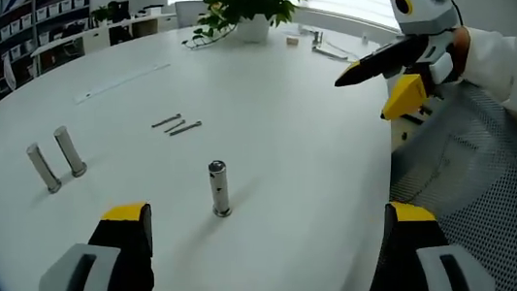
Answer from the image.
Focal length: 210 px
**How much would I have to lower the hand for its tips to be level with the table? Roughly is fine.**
7 centimetres.

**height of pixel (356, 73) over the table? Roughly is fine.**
10 centimetres.

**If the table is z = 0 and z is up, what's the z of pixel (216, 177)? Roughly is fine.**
6 centimetres.

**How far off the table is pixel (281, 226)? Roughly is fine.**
0 centimetres.

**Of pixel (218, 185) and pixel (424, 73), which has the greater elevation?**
Pixel (424, 73).

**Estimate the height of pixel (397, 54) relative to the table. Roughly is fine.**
15 centimetres.

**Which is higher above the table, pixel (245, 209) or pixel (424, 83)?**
Pixel (424, 83).

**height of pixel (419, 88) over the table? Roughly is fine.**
14 centimetres.

